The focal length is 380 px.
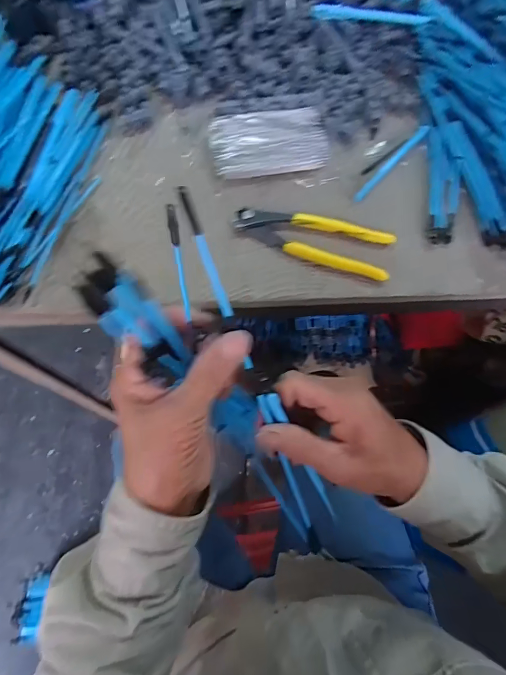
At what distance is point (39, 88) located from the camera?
1.292 feet

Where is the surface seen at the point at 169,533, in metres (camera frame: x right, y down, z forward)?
(-0.046, 0.109, 0.211)

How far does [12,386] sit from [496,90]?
1.257 m

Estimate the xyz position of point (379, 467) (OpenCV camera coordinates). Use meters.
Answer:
(0.079, 0.081, 0.237)

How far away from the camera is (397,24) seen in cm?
47.4

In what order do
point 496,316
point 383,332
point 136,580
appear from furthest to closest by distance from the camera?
1. point 383,332
2. point 496,316
3. point 136,580

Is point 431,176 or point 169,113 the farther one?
point 169,113

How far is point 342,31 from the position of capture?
473mm

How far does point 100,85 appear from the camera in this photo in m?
0.455

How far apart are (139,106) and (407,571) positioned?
0.639 meters

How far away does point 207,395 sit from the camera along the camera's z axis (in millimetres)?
210

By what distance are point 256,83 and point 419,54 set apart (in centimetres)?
20.2

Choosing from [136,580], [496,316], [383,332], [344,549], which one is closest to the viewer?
[136,580]

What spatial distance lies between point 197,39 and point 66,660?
59.1cm

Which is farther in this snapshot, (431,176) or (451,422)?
(451,422)

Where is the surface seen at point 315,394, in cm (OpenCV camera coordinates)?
(4.0, 3.6, 24.2)

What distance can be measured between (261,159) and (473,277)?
26.3 cm

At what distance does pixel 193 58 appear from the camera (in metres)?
0.466

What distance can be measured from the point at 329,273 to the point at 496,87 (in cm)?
27.7

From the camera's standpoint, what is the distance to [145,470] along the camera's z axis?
0.692 feet

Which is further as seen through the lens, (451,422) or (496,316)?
(451,422)

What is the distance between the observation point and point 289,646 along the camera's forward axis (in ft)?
0.852

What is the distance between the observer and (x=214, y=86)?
1.519 ft
